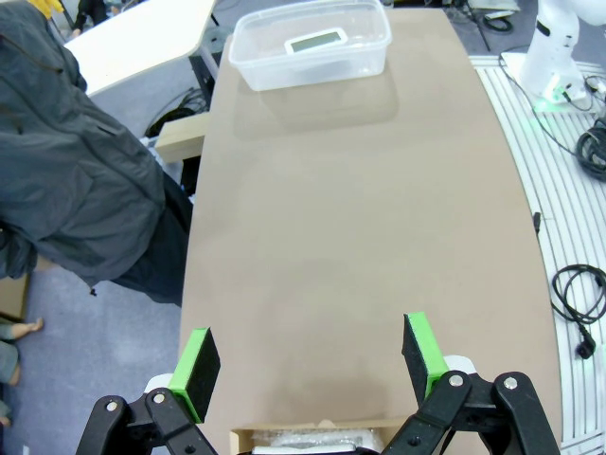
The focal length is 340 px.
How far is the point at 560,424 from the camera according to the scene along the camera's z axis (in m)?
0.35

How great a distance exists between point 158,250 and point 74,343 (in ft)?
4.67

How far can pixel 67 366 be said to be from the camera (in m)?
1.54

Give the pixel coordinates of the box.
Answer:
[312,439]

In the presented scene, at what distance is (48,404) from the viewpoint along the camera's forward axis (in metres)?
1.46

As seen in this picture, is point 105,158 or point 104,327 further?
point 104,327

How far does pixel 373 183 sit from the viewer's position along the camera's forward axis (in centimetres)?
57.2

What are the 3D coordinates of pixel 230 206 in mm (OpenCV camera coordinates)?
(-135, -48, 607)

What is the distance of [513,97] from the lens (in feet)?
2.48

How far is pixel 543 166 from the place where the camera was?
0.66m

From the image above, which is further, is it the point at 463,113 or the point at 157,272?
the point at 157,272

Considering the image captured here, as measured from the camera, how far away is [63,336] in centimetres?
162.0

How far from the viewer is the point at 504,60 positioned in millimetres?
806

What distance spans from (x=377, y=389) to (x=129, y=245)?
557 mm

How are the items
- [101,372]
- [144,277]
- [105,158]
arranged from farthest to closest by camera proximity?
[101,372]
[144,277]
[105,158]

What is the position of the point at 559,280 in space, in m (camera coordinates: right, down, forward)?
(0.510, 0.095, 0.556)

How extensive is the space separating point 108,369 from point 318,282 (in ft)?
5.15

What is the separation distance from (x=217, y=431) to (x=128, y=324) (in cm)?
137.8
